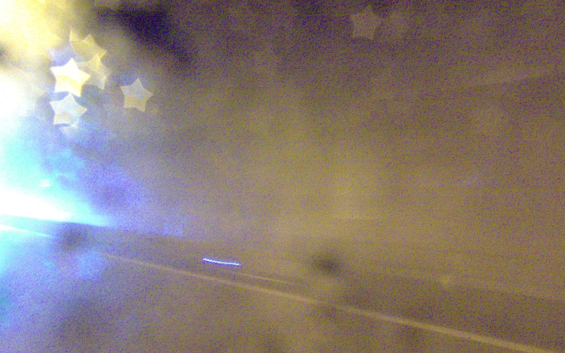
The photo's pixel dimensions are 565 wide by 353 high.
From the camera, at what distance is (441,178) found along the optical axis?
5.94 m

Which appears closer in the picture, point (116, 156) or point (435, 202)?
point (435, 202)

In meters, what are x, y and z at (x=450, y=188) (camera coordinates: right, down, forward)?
(2.30, 0.17, 5.89)

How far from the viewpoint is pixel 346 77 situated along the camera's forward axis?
6772 mm

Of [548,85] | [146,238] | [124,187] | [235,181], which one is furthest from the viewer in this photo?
[124,187]

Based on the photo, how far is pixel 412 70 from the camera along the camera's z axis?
20.2 ft

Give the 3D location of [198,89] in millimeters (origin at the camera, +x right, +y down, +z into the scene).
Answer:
(-1822, -1836, 8952)

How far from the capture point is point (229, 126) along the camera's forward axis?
8579 millimetres

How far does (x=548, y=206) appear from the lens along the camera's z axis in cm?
514

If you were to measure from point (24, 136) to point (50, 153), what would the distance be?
243cm

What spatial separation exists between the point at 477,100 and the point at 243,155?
4.34 m

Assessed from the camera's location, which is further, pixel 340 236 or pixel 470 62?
pixel 340 236

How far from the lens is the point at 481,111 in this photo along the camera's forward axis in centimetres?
563

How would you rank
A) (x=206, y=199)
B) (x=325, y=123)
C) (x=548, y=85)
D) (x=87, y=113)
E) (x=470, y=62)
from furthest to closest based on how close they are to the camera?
(x=87, y=113), (x=206, y=199), (x=325, y=123), (x=470, y=62), (x=548, y=85)

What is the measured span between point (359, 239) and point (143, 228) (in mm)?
6008

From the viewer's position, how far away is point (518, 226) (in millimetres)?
5305

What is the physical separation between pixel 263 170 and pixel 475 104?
3.82m

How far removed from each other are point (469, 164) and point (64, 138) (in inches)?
499

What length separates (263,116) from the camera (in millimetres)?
8025

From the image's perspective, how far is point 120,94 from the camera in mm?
10887

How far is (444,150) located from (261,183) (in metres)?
3.40

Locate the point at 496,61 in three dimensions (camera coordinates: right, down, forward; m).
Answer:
(2.71, -1.42, 5.47)

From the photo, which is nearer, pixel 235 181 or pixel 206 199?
pixel 235 181
